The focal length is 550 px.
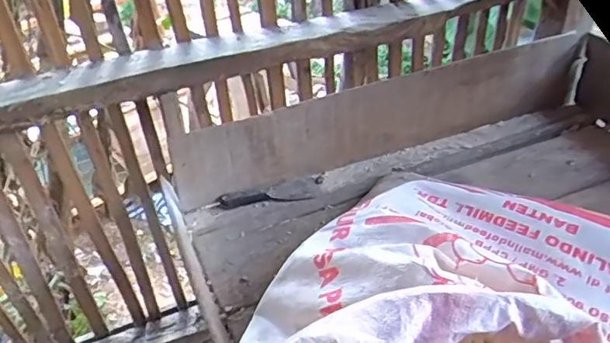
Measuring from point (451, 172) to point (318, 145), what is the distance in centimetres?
25.3

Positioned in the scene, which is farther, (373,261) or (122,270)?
(122,270)

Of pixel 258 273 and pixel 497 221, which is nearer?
pixel 497 221

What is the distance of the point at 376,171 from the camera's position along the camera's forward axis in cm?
104.9

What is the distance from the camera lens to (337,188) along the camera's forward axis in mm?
1022

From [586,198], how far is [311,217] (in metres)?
0.466

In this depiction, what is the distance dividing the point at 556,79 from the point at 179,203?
78.8 centimetres

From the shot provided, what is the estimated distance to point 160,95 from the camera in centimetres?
90.2

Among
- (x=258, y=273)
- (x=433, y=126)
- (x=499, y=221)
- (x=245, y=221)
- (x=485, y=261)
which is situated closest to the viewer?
(x=485, y=261)

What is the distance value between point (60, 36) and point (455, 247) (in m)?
0.676

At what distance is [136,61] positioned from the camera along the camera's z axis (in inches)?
34.89

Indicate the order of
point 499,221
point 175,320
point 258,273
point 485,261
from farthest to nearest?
point 175,320, point 258,273, point 499,221, point 485,261

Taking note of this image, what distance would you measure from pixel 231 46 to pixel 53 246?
0.520 meters

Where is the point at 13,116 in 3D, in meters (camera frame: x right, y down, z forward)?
(-0.428, -0.080, 0.801)

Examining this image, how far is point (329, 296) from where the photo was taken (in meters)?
0.641

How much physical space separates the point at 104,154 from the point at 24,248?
24.1cm

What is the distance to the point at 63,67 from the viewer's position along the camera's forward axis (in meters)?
0.880

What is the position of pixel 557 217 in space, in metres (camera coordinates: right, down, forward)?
(0.340, 0.062, 0.733)

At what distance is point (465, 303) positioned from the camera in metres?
0.510

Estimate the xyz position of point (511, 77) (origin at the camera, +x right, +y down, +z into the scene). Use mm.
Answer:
(409, -185, 1082)

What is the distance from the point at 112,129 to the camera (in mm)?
964

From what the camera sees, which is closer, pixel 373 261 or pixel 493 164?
pixel 373 261

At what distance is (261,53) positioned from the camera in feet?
2.968
